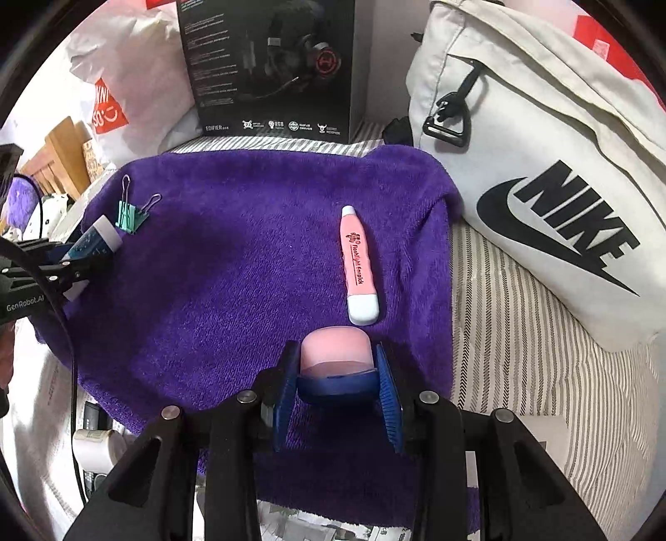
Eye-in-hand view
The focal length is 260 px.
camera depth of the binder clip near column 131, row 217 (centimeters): 17.3
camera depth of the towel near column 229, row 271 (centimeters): 15.8
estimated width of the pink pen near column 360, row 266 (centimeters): 1.6
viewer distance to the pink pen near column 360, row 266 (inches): 5.8
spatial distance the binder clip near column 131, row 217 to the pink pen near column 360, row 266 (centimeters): 21.2
